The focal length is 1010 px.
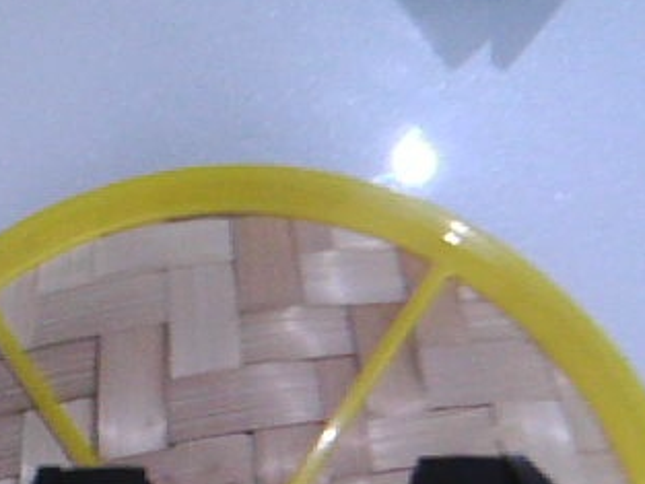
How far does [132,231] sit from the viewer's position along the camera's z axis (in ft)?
0.751

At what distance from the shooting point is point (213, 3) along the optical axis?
0.421m

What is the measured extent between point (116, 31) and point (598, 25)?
0.647ft

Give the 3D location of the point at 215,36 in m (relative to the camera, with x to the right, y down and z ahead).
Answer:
(-0.044, -0.084, 0.416)

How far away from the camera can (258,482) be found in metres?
0.198

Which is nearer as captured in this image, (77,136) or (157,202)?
(157,202)

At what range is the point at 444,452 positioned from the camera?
206 millimetres

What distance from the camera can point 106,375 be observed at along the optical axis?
0.211 m

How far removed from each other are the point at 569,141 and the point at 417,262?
202mm

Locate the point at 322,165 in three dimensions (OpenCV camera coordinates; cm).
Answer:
(0.0, -3.0, 40.0)

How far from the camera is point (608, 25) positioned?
0.426 m

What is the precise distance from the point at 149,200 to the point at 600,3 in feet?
0.870

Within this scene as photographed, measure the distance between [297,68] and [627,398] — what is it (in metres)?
0.231

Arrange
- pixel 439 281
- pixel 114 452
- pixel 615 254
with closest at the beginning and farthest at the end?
pixel 114 452
pixel 439 281
pixel 615 254

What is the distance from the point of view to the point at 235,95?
1.336ft

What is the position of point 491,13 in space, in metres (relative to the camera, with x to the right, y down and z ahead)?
(0.069, -0.094, 0.425)

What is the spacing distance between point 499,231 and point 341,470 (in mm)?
209

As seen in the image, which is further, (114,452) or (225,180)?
(225,180)

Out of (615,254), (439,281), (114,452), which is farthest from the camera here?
(615,254)

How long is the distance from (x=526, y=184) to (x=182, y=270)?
21.1 cm

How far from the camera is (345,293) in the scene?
22.1 centimetres

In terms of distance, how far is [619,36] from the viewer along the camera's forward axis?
42.5 centimetres

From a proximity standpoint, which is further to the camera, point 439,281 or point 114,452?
point 439,281
